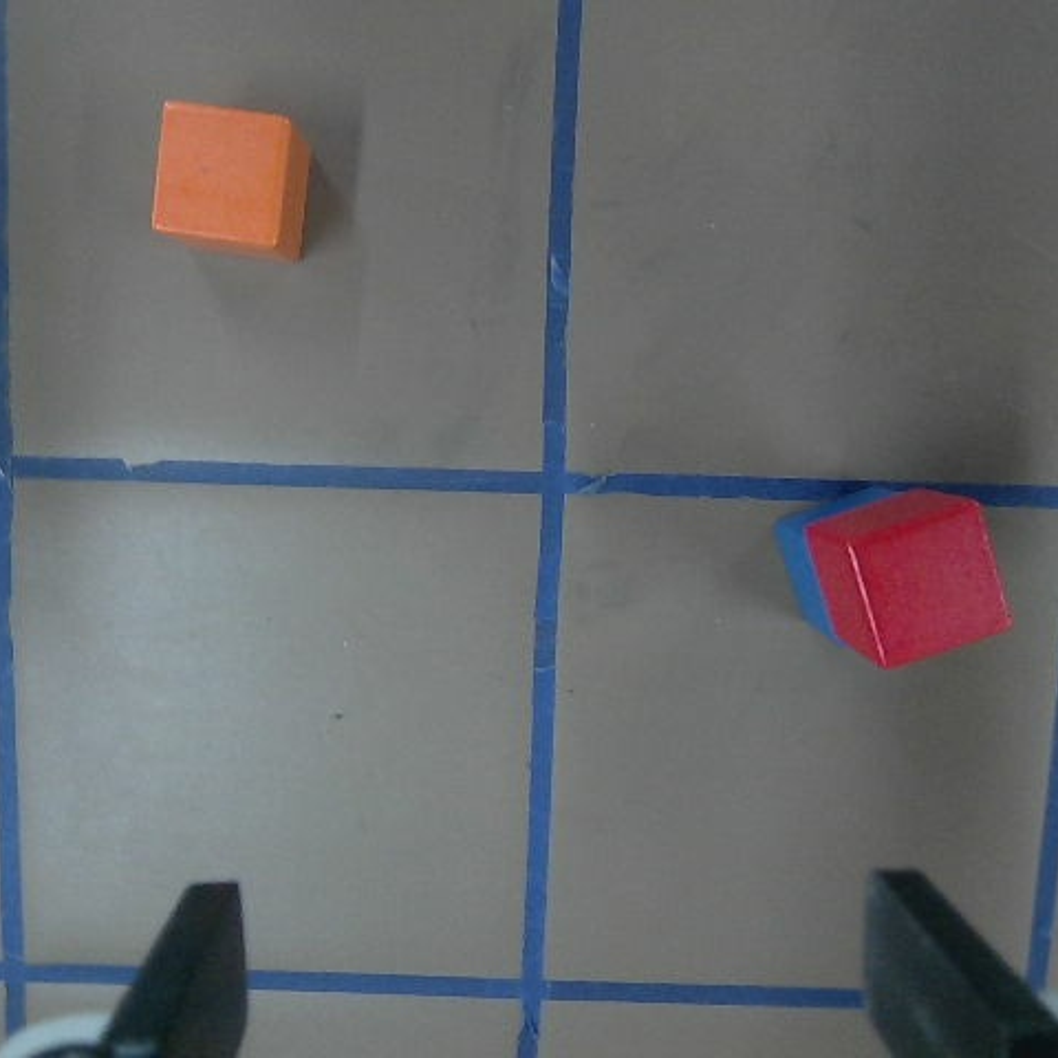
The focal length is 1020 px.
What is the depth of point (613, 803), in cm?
46.9
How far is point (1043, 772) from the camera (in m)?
0.466
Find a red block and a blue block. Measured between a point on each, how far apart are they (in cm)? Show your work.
Red block: pixel (904, 563), depth ≈ 36.2 cm
Blue block: pixel (792, 527), depth ≈ 43.2 cm
Difference across the image ≈ 2.2 cm
Depth difference = 43.2 − 36.2 = 7.0 cm
Distance = √(difference across the image² + depth difference²) = √(2.2² + 7.0²) = 7.3 cm
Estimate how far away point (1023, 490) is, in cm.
45.1
